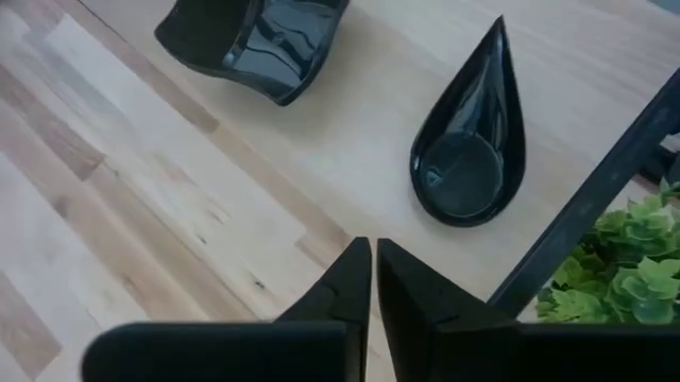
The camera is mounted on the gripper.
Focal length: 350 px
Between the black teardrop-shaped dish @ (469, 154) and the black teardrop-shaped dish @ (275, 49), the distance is 11.8 centimetres.
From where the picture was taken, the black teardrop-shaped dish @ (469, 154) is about 16.1 centimetres away.
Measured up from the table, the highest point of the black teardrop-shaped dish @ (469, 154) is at 17.6 centimetres.
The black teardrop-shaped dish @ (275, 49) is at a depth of 19.2 centimetres.
